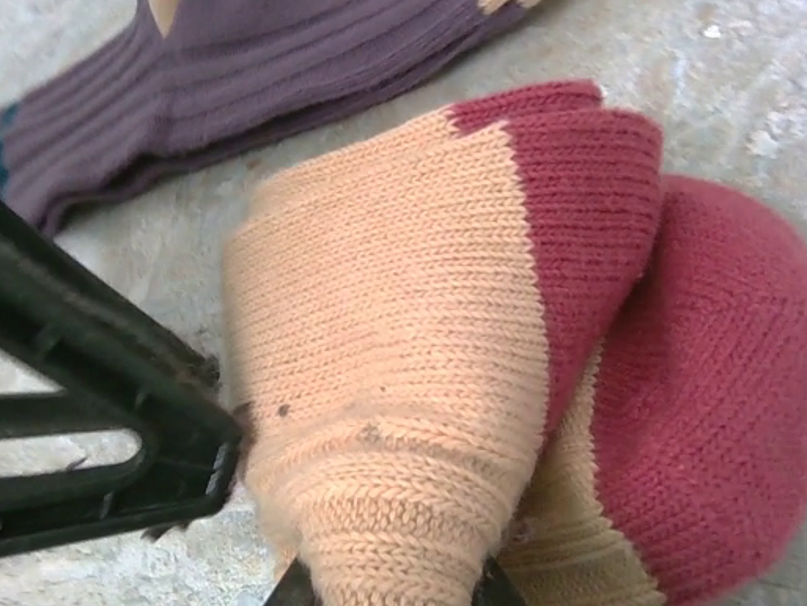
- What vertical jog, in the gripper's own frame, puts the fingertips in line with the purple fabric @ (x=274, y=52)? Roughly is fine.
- Up by 0.07 meters.
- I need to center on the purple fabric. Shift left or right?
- Left.
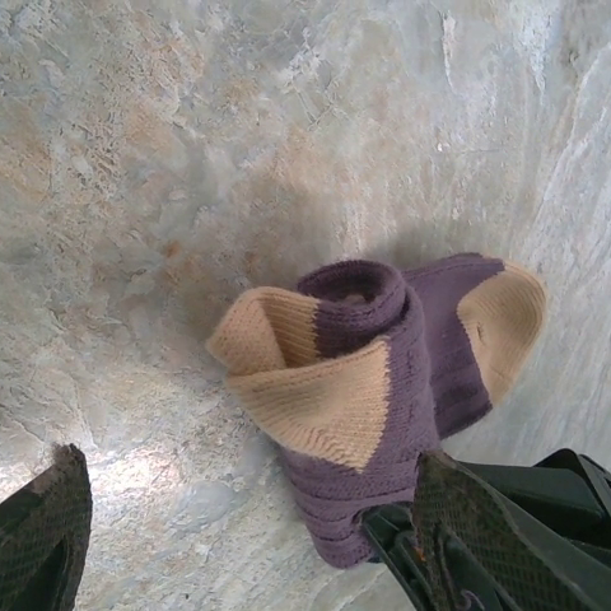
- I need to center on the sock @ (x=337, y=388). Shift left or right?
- Right.
